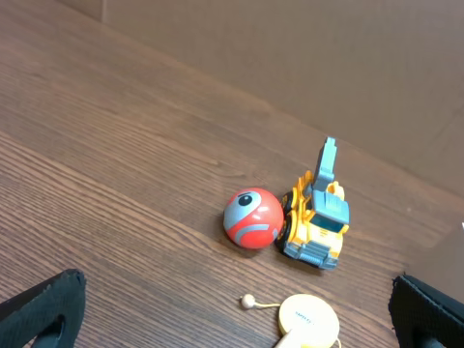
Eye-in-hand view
<question>Does the ball located at (253,217) have a width larger than 0.9 inches? (yes/no)</question>
<answer>Yes.</answer>
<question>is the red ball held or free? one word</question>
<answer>Free</answer>
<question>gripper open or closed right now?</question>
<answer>The gripper is open.</answer>
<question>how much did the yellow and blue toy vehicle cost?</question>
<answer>I can't tell its price from the photo.</answer>
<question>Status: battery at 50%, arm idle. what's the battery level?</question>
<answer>The battery is at 50%.</answer>
